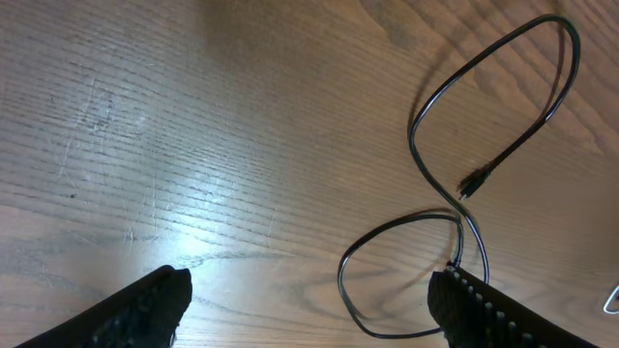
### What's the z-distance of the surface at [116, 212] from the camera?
The z-distance from the camera to the surface at [116, 212] is 20.5 cm.

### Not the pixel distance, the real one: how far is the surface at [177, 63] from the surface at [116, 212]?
The estimated distance from the surface at [116, 212] to the surface at [177, 63] is 10.6 cm.

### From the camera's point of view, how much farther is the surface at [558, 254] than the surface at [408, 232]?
Taking the surface at [408, 232] as the reference, the surface at [558, 254] is farther away by 9.9 cm.

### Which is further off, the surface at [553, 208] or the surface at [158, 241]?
Of the surface at [553, 208] and the surface at [158, 241], the one sitting further away is the surface at [553, 208].

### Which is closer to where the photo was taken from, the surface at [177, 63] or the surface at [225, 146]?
Of the surface at [225, 146] and the surface at [177, 63], the one nearer the lens is the surface at [177, 63].

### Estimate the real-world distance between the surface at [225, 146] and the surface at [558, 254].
The 3D distance between the surface at [225, 146] and the surface at [558, 254] comes to 43.1 cm.

